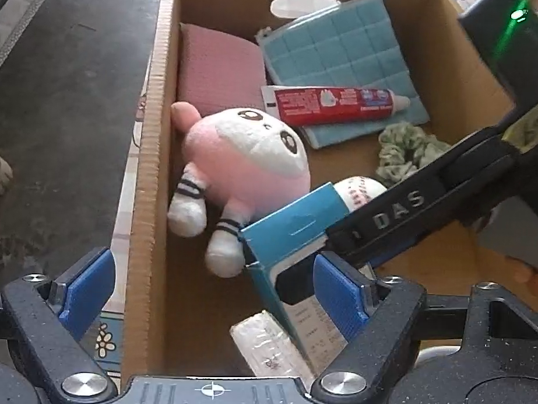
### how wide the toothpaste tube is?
1.3 inches

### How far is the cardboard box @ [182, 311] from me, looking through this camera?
10.7 inches

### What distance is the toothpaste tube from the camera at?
14.5 inches

